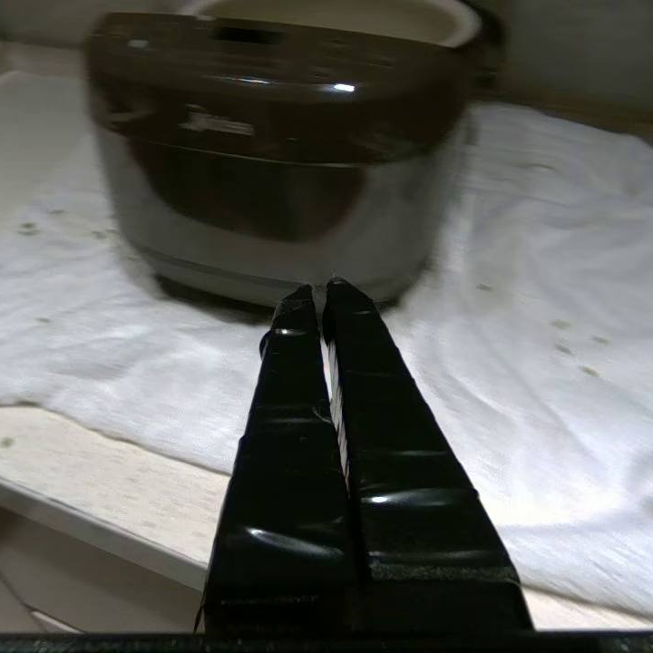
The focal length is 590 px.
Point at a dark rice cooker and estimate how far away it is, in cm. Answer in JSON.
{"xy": [280, 154], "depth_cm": 32.1}
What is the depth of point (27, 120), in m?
0.744
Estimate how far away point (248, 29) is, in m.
0.344
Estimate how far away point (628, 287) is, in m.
0.466
